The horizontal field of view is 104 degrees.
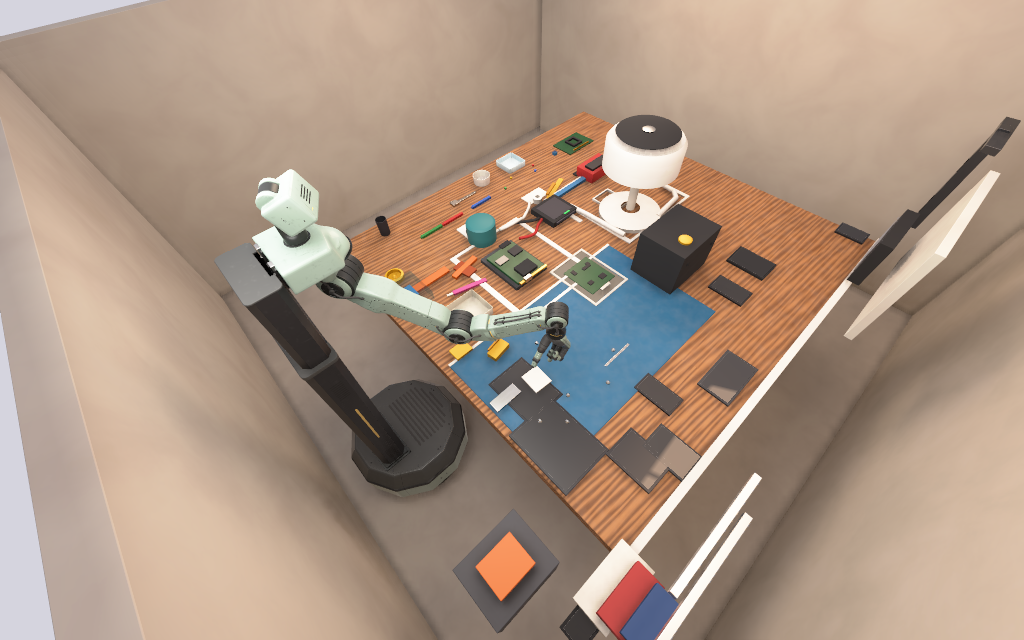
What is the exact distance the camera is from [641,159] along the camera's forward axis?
5.661ft

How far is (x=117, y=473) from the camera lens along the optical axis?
619 mm

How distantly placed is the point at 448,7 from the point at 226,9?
1.416 metres

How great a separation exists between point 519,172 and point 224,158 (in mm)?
1802

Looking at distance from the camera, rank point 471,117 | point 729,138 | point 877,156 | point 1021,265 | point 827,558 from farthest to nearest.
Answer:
point 471,117 → point 729,138 → point 877,156 → point 1021,265 → point 827,558

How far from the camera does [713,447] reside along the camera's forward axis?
1383 millimetres

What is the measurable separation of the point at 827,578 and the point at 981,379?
0.812 m

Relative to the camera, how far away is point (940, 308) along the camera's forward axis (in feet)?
7.238

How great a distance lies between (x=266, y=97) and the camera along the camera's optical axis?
2431 millimetres

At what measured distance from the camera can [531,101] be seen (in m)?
3.913

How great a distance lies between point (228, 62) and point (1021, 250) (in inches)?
157.99

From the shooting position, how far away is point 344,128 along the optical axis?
2851 millimetres

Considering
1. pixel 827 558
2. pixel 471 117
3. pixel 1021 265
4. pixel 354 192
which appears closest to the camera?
pixel 827 558

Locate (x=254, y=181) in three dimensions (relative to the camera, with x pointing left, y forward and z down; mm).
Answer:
(1691, 2653, -909)

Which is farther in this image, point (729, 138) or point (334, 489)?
point (729, 138)

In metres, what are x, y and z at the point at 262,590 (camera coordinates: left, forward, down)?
(0.468, 0.759, 0.508)

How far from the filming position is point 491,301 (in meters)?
1.832

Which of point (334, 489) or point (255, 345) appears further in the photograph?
point (255, 345)

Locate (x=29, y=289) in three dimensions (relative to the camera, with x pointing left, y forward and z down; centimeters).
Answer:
(96.9, 81.2, -6.1)

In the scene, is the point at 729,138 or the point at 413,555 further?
the point at 729,138

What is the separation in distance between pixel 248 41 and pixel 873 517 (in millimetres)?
3485

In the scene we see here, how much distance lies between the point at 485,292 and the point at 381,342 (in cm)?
110.4

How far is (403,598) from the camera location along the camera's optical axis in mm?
1672
